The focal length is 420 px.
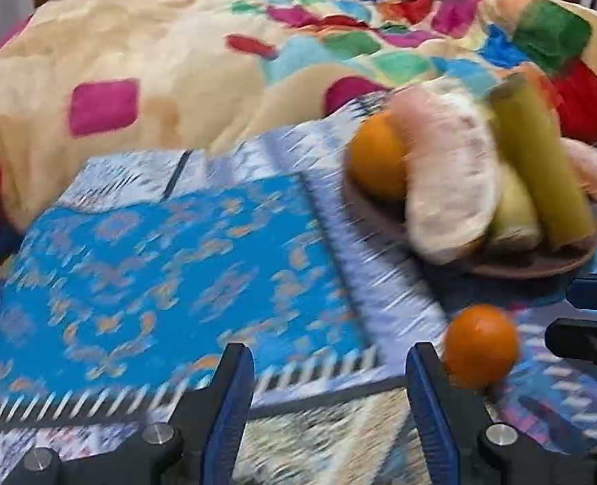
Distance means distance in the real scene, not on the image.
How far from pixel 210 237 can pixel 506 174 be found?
182 mm

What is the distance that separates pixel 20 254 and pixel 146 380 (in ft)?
0.513

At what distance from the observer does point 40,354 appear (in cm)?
19.0

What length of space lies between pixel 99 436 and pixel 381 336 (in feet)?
0.478

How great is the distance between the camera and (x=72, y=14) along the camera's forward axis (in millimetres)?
538

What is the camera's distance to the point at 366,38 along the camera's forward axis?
0.652 meters

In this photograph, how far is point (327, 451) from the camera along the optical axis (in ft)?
0.526

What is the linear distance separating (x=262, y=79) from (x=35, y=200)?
32.9cm

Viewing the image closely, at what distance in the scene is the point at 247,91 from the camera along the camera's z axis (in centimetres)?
48.9

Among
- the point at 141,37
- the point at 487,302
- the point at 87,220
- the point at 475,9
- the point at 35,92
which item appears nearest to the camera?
the point at 487,302

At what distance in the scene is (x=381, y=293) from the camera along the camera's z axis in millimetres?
225

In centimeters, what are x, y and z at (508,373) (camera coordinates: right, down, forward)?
(9.5, 6.0, 16.7)

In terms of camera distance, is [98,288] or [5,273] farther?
[5,273]

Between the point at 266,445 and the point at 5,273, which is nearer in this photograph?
the point at 266,445

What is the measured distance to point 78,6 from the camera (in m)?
0.565

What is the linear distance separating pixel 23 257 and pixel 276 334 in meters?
0.191

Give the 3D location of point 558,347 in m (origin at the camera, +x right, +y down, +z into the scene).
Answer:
(0.109, 0.045, 0.149)

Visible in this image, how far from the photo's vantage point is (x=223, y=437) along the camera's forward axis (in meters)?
0.082

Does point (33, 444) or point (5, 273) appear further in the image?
point (5, 273)

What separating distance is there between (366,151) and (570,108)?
53.6cm

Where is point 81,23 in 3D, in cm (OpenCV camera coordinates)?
(-34.6, -33.9, 52.8)

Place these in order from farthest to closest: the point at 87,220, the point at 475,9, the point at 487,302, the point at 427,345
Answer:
the point at 475,9
the point at 87,220
the point at 487,302
the point at 427,345

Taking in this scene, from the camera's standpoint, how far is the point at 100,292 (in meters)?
0.222
